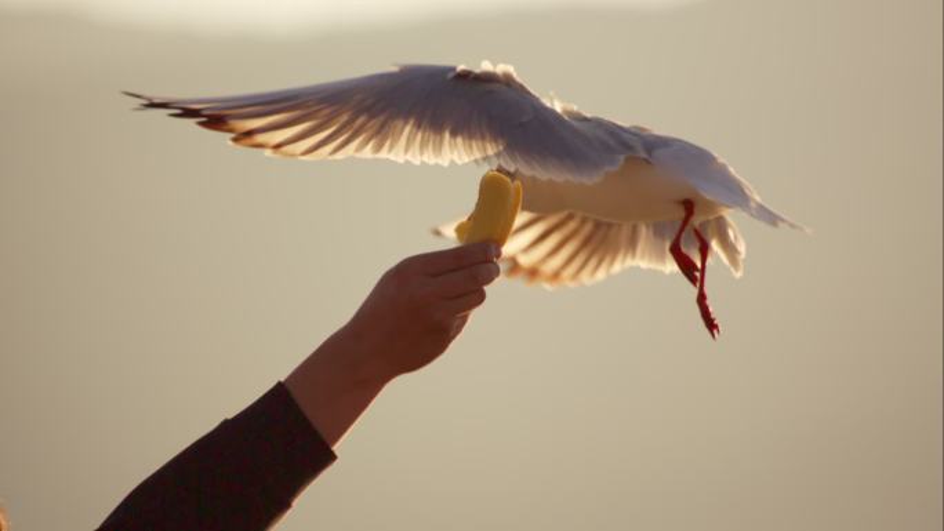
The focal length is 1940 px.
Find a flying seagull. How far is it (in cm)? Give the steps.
Pixel: (523, 139)
Edges: (131, 95), (799, 228)
Size in pixels = sqrt((799 - 131)**2 + (228 - 95)**2) = 681 px
Actual size ~ 55.5 cm
Depth = focal length * actual size / size in pixels = 1940 * 55.5 / 681 = 158.1 cm
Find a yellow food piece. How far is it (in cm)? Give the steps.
Pixel: (492, 210)
Edges: (474, 242), (509, 179)
Size in pixels = sqrt((509 - 474)**2 + (242 - 179)**2) = 72 px
Actual size ~ 4.8 cm
Depth = focal length * actual size / size in pixels = 1940 * 4.8 / 72 = 129.3 cm
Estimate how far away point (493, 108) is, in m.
1.553
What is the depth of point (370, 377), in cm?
118.7
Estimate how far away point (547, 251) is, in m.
1.908
